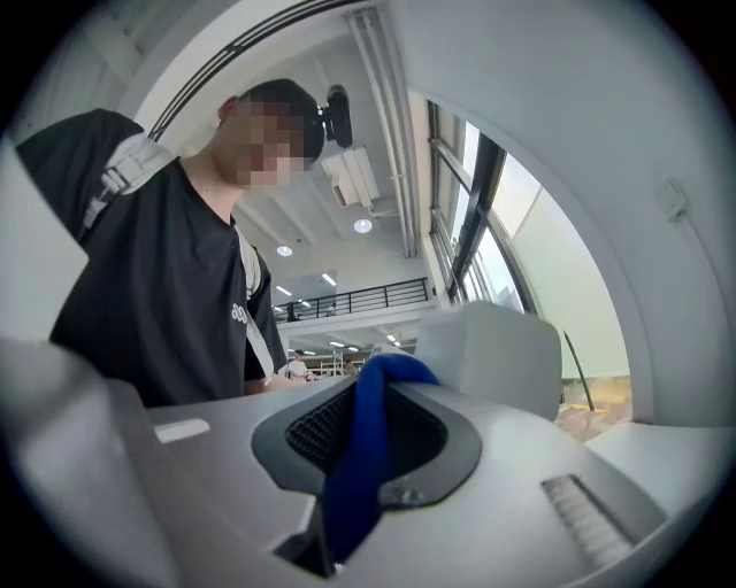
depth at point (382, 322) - 16.5ft.
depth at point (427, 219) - 13.5ft.
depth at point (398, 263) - 18.2ft.
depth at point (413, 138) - 7.7ft.
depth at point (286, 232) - 15.9ft.
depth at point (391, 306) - 17.1ft.
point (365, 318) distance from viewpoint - 16.8ft.
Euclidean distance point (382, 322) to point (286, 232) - 12.9ft.
